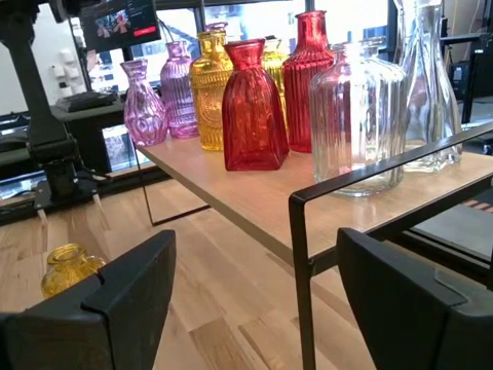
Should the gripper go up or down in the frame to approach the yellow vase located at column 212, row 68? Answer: up
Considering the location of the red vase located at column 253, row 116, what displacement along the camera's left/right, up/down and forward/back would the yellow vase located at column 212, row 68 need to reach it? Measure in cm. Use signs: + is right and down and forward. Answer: [3.9, 6.6, -6.8]
